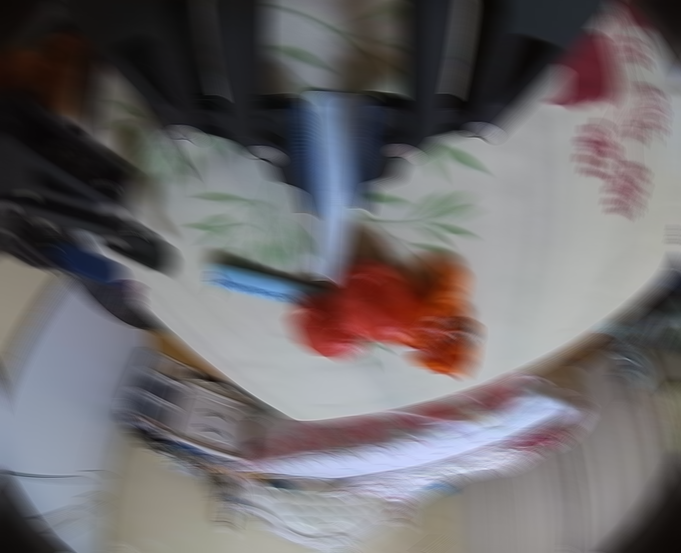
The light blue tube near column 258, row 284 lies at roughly 6.1 inches from the camera.
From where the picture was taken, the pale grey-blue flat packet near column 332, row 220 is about 4.8 inches away.
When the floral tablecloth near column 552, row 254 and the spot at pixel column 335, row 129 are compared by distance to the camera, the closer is the spot at pixel column 335, row 129.
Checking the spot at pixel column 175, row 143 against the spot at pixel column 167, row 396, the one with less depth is the spot at pixel column 175, row 143.
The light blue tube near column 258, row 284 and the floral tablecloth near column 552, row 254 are 8.3 inches apart.
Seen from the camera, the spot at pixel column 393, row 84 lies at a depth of 3.6 inches.
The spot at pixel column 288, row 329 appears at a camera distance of 7.7 inches.
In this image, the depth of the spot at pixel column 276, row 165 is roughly 3.3 inches.
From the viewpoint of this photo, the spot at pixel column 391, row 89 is 3.7 inches away.
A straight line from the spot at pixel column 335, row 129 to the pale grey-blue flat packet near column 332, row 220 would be 1.7 inches long.
